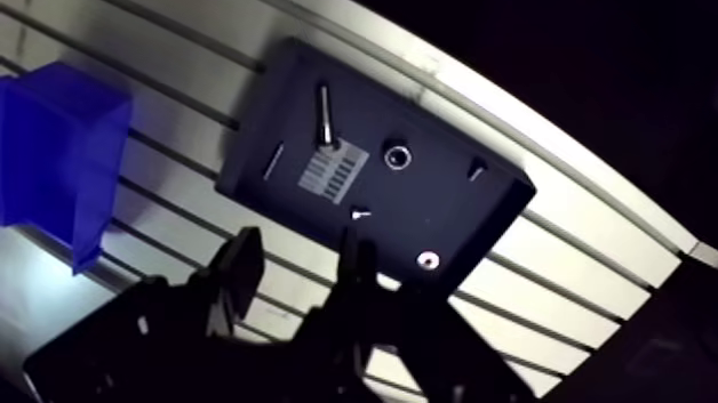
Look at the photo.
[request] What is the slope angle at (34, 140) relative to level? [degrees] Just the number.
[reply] 84
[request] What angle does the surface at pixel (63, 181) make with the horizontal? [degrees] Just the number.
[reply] 2
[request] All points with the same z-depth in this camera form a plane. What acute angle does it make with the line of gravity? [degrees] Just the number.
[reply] 61
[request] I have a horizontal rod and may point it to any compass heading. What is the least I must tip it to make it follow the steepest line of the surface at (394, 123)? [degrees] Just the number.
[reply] 0
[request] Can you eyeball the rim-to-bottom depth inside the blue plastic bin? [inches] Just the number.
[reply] 3
